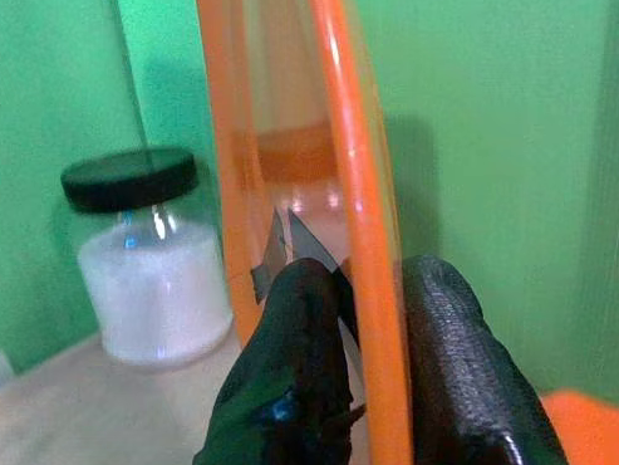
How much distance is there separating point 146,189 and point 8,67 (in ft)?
0.494

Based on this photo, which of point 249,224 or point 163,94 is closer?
point 249,224

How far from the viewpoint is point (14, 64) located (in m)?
0.390

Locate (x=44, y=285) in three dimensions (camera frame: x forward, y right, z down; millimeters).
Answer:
(420, -216, 44)

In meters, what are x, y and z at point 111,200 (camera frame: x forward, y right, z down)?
(0.350, -0.135, -0.022)

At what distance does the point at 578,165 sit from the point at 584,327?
0.096 meters

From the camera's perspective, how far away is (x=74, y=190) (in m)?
0.353

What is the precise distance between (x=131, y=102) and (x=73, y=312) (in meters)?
0.189

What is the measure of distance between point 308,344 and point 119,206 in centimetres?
31.1

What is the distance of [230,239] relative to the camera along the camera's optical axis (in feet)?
0.693

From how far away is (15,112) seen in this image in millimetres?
394

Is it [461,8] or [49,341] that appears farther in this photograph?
[49,341]

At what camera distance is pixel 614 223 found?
260mm

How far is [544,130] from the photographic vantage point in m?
0.265

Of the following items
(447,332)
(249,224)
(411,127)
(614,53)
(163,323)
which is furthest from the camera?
(163,323)

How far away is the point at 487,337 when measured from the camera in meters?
0.068

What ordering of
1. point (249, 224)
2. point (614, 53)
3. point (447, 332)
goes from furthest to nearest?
1. point (614, 53)
2. point (249, 224)
3. point (447, 332)

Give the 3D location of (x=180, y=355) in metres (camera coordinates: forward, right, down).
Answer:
(0.396, -0.100, 0.095)

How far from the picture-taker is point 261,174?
170 mm

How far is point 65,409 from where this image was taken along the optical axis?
37.3 centimetres

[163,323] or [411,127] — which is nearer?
[411,127]

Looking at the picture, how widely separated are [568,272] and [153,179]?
0.888 ft

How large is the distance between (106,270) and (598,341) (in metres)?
0.329
